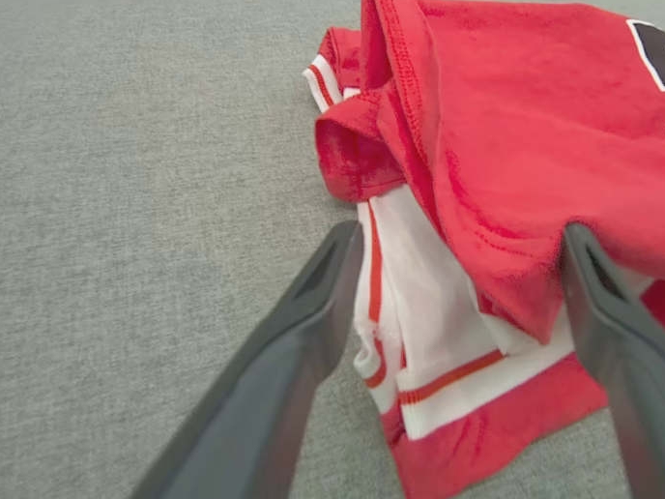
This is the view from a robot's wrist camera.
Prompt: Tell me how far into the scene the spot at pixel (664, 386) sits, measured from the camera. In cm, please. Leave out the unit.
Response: 5.9

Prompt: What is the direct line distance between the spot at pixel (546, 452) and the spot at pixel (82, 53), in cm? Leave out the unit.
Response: 27.9

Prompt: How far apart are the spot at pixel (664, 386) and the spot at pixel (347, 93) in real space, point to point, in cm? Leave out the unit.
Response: 17.9

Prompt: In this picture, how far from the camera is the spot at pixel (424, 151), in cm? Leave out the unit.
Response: 13.8

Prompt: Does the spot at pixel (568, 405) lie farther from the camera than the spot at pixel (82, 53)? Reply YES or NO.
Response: NO.

